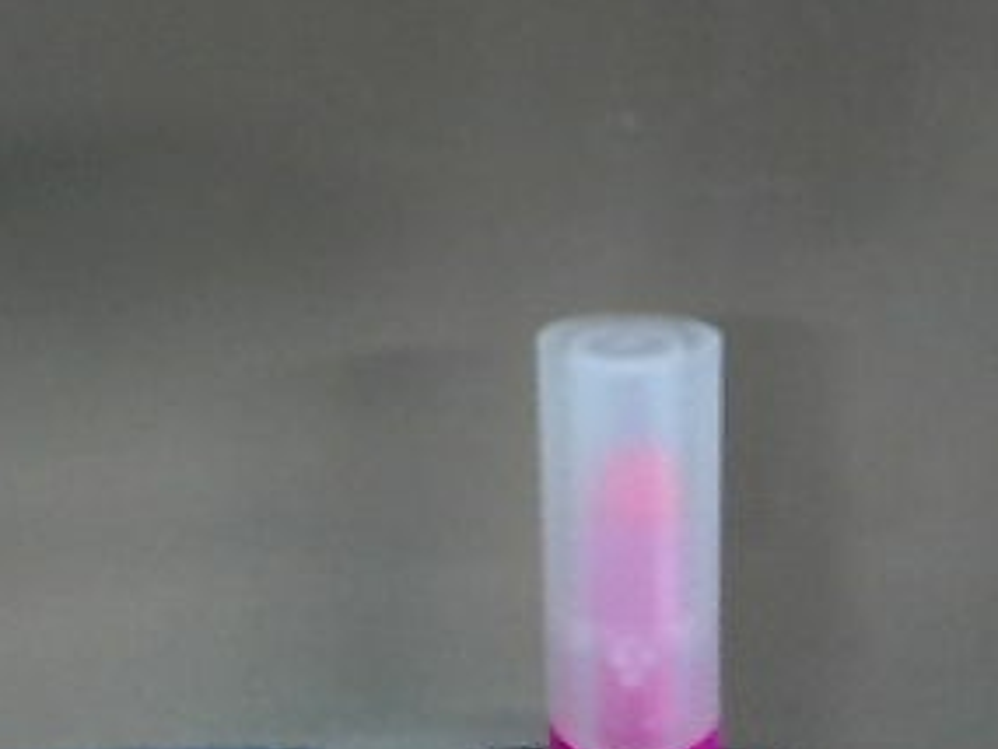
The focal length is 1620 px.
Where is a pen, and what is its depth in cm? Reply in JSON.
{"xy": [628, 386], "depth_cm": 13.2}
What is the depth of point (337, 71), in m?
0.163
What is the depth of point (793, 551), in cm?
17.2
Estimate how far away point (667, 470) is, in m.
0.133
